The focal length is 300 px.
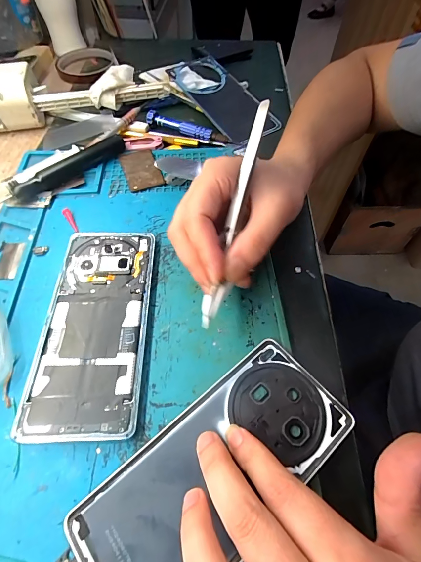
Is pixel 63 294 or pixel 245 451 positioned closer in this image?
pixel 245 451

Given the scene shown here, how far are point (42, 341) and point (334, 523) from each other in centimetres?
20.0

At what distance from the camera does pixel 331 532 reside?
124 millimetres

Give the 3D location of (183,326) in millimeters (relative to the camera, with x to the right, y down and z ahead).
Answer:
(-21, 34, 227)

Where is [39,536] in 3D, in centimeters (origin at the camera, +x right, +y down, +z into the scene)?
(-9.1, 13.6, 16.1)

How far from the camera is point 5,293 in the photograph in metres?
0.239

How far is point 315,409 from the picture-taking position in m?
0.191

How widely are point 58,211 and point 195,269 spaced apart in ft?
0.555

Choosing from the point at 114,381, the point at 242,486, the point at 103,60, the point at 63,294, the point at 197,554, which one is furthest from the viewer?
the point at 103,60

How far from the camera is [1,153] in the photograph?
0.351 metres

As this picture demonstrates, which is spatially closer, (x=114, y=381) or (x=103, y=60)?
(x=114, y=381)

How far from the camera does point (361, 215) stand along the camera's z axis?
3.369ft

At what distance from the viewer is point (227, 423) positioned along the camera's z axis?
0.188 meters

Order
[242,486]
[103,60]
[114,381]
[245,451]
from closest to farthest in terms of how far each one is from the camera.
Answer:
[242,486] → [245,451] → [114,381] → [103,60]

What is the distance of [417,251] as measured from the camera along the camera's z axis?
1.132 m

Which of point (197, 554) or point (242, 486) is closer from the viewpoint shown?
point (197, 554)

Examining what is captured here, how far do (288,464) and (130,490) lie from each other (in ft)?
0.299

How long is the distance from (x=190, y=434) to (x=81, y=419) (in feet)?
0.220

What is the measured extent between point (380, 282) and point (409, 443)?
3.977 feet

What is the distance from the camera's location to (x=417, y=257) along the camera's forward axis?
3.739ft

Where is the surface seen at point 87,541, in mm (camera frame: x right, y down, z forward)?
(-64, 135, 157)

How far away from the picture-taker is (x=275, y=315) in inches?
9.14

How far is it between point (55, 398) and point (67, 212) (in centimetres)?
16.9
